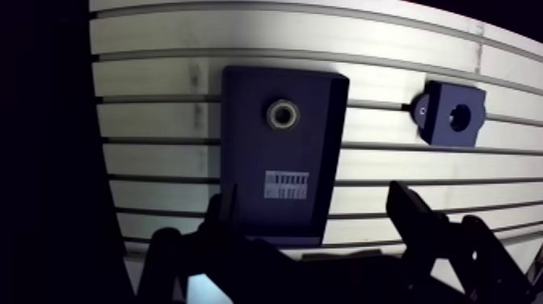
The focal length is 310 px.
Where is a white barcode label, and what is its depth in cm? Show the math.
Pixel: (285, 183)
Endpoints: (264, 184), (307, 186)
Size in pixels = sqrt((307 - 264)**2 + (186 - 184)**2) = 43 px
Physical size ~ 5.1 cm
Distance from the camera = focal length * physical size / size in pixels = 310 * 5.1 / 43 = 36.8 cm
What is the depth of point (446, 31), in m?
0.303
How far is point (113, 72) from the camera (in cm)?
31.3
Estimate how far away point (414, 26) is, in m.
0.302
